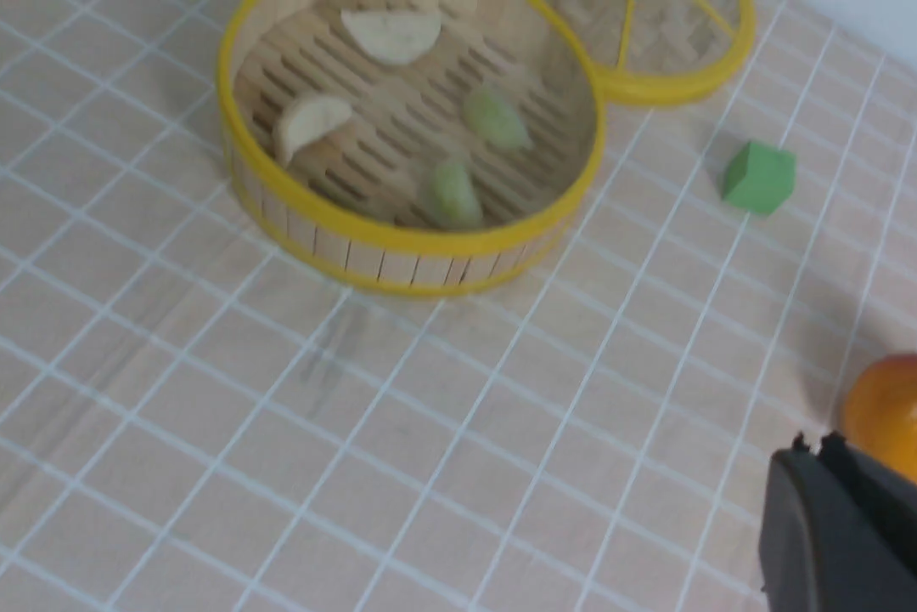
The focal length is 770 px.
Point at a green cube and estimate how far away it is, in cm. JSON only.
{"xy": [761, 172], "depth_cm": 51.7}
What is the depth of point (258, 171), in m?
0.399
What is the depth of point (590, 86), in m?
0.476
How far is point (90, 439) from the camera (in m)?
0.371
